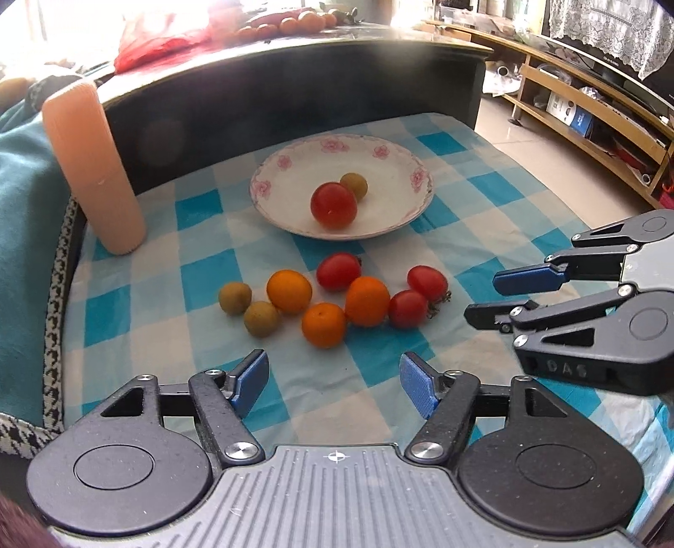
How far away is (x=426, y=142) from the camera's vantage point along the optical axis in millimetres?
406

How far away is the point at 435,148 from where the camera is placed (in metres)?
0.40

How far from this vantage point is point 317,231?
286 mm

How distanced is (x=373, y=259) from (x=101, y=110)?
29.3 centimetres

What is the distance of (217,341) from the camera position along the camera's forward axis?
0.756ft

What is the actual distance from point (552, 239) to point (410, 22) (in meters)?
2.20

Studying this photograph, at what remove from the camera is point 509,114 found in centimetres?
124.6

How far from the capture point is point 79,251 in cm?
29.1

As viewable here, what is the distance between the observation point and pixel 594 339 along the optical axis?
9.3 centimetres

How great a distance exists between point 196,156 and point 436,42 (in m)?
0.38

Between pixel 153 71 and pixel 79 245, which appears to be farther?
pixel 153 71

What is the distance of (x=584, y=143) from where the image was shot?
0.86m

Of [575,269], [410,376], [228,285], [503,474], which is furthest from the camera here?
[228,285]

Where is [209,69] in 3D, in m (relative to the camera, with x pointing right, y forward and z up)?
(-0.143, 0.273, 0.243)

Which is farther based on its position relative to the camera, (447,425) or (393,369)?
(393,369)

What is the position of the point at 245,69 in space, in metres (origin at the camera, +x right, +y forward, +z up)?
(-0.106, 0.294, 0.251)

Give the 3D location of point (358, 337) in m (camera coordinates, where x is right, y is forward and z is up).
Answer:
(0.017, 0.233, -0.039)

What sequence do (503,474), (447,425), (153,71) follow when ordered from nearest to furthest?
(503,474) < (447,425) < (153,71)

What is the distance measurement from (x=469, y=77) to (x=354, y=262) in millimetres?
436

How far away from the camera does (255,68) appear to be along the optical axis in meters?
0.30

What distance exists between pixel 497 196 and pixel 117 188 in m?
0.41

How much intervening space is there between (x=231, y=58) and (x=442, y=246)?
31.0 centimetres
